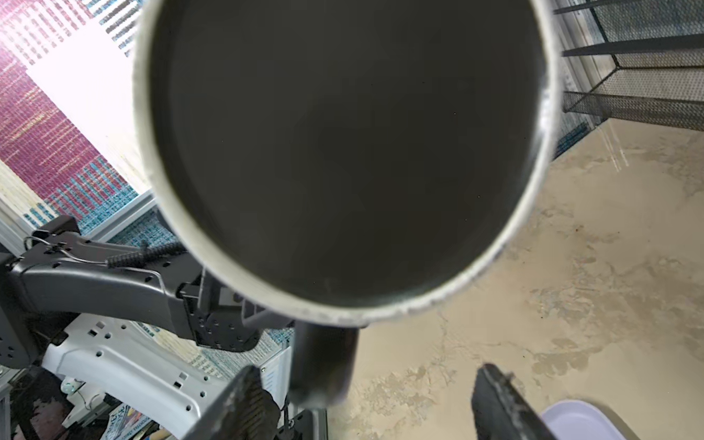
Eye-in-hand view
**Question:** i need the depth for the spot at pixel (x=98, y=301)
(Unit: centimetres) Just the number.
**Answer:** 34.2

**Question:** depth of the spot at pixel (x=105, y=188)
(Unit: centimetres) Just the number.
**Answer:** 65.9

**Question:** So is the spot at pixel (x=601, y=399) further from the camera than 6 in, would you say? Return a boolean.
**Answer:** True

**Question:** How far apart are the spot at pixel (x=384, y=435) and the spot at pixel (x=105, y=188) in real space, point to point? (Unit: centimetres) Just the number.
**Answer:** 60.5

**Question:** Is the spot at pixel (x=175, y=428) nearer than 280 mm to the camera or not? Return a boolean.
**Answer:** False

